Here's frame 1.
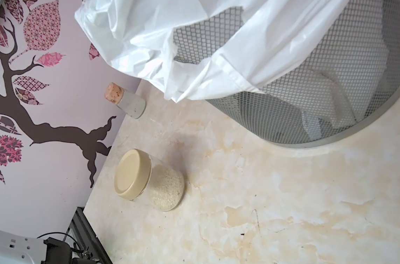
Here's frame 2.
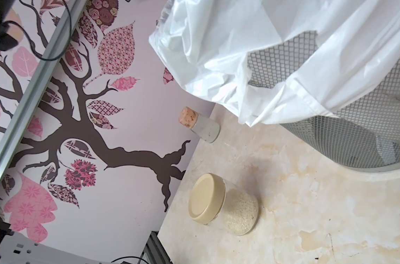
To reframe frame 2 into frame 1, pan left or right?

right

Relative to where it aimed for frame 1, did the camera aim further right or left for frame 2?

left

